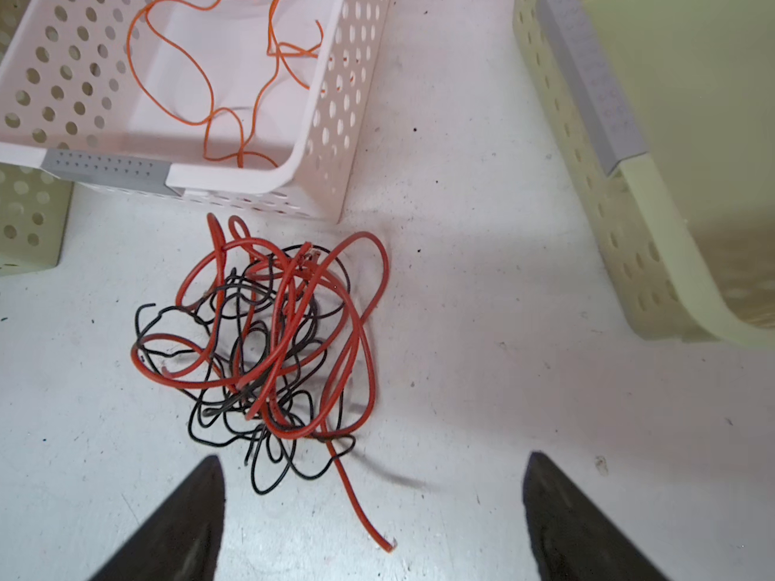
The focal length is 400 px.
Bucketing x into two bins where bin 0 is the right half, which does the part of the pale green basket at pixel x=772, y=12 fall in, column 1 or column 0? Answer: Column 0
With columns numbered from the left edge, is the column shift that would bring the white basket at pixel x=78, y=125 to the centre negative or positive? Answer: Positive
